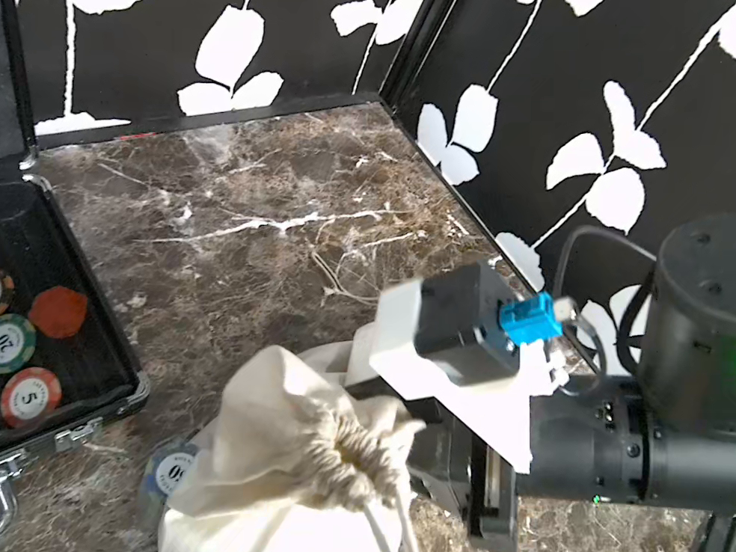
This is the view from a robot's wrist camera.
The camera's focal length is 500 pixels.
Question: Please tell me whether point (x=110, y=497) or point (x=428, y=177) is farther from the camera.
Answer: point (x=428, y=177)

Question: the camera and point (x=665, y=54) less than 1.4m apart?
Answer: yep

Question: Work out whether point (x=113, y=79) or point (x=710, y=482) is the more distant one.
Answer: point (x=113, y=79)

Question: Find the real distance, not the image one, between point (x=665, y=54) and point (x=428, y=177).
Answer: ~0.327m

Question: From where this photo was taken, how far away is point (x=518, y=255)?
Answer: ~0.787m

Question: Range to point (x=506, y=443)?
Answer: ~0.200m

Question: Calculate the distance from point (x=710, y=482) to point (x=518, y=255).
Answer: ~0.617m

